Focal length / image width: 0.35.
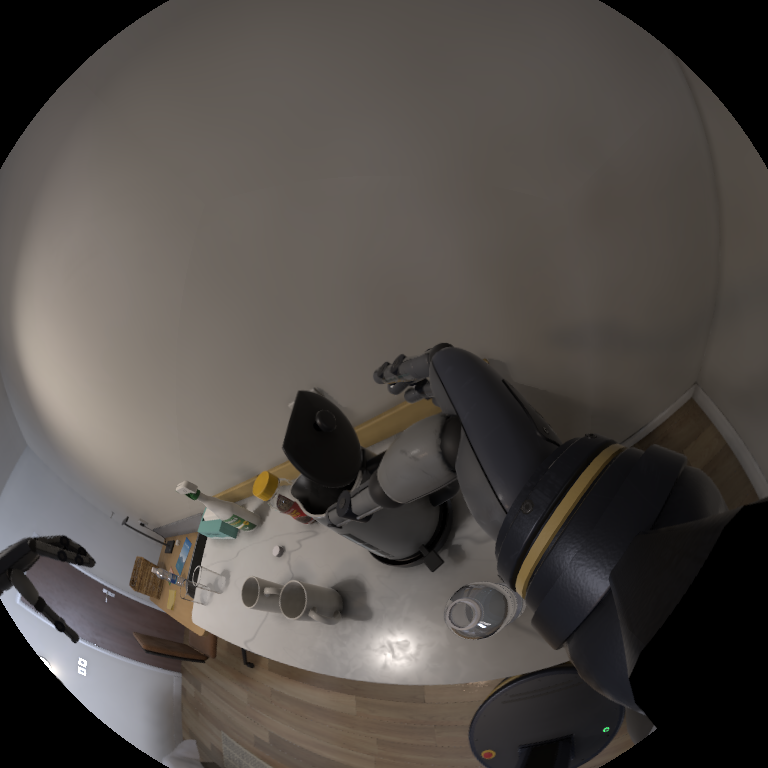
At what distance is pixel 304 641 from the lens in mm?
343

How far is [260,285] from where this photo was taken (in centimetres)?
39.8

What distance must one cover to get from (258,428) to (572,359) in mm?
799

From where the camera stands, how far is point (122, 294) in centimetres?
35.3

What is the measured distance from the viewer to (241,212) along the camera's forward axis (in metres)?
0.315

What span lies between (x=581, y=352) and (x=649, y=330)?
0.293 metres

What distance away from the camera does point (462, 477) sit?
0.275 feet

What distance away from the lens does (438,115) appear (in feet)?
0.782

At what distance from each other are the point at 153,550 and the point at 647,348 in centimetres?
428.1

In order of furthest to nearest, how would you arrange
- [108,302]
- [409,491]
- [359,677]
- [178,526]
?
[178,526] → [108,302] → [359,677] → [409,491]

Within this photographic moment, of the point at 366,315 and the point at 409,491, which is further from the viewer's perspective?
the point at 366,315

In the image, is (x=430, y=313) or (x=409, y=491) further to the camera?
(x=430, y=313)

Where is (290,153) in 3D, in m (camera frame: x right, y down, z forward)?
(-0.137, -0.338, 0.267)

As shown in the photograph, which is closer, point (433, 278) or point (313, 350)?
point (433, 278)

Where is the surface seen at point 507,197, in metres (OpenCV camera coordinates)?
(0.198, -0.300, 0.320)

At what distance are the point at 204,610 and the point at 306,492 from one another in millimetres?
816

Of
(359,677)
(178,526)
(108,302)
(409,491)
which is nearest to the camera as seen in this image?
(409,491)

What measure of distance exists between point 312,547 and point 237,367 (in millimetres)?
438

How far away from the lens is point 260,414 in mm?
586

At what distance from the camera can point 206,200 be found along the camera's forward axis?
28.9cm

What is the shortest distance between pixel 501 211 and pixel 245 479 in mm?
994

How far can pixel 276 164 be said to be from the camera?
0.904 ft

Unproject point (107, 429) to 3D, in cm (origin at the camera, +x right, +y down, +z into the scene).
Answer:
(-107.9, 17.8, 61.8)
